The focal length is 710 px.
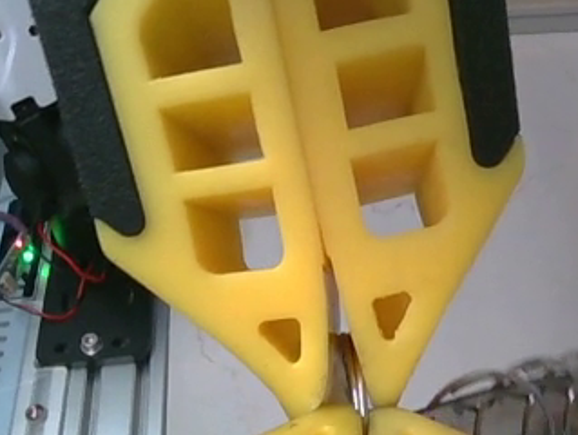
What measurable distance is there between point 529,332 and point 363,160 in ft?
1.371

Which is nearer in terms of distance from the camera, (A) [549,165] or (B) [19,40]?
(B) [19,40]

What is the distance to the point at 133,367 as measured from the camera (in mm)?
463

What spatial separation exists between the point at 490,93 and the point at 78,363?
0.423m

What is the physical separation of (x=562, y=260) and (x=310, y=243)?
0.459 meters

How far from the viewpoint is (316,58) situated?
3.09 inches

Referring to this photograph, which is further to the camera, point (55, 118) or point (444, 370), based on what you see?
point (444, 370)

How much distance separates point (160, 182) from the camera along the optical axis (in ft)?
0.270

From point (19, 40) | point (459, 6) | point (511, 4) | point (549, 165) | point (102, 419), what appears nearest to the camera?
point (459, 6)

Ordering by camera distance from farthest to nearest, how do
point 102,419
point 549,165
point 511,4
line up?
point 511,4, point 549,165, point 102,419

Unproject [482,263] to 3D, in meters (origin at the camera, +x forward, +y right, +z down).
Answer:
(0.499, 0.139, 0.033)

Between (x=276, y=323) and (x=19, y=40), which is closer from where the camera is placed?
(x=276, y=323)

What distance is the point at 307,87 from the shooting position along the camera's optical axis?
79mm

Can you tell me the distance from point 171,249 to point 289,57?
0.085ft

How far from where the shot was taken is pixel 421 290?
85mm

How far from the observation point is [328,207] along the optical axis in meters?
0.083

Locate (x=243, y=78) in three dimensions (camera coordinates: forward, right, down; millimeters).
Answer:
(79, -5, -15)

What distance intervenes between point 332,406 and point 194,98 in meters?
0.041

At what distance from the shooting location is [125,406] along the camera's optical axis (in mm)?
445

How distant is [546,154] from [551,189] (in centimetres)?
3.8

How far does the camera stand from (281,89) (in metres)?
0.079

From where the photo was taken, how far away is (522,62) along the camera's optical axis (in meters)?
0.638

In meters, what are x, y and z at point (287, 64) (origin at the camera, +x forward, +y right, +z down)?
(0.079, 0.000, -0.017)
